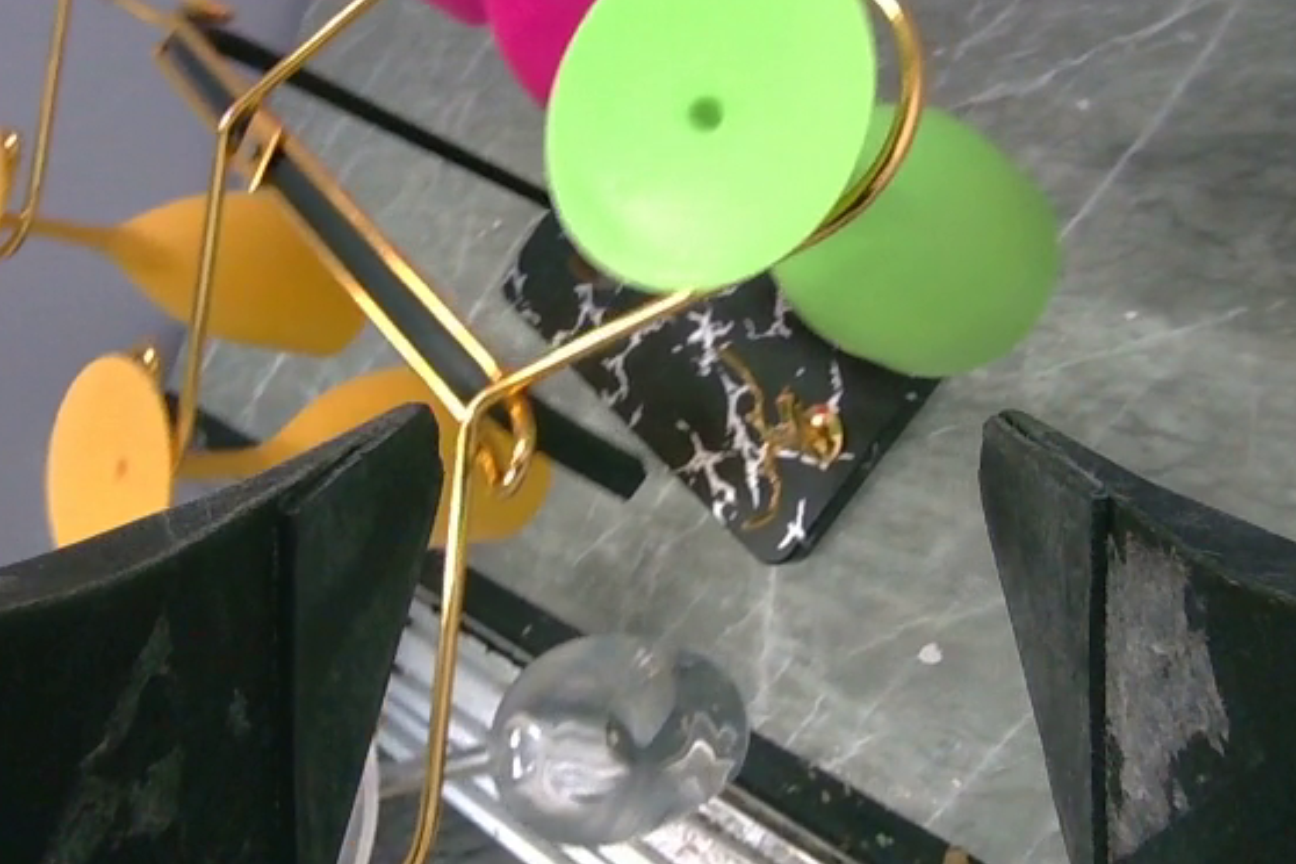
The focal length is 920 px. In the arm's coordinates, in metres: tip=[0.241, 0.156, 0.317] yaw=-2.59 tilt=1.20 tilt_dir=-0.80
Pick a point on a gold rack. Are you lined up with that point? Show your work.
Gold rack: pixel (249, 133)
Where the gripper would land, going straight down: (1071, 507)
Error right in the image ≈ -0.184 m
Error up in the image ≈ 0.103 m
Image right, in the arm's axes = (cos(yaw), sin(yaw)) = (cos(-2.59), sin(-2.59)) = (-0.852, -0.524)
Image up, in the arm's axes = (-sin(yaw), cos(yaw)) = (0.524, -0.852)
Move = error right × image right + error up × image up = -0.184 × (-0.852, -0.524) + 0.103 × (0.524, -0.852) = (0.211, 0.009) m
Goal = tip + move = (0.241, 0.156) + (0.211, 0.009) = (0.452, 0.165) m
Length of the move = √(0.211² + 0.009²) = 0.211 m
Lined up (within 0.02 m)? 0.211 ≥ 0.02, so no
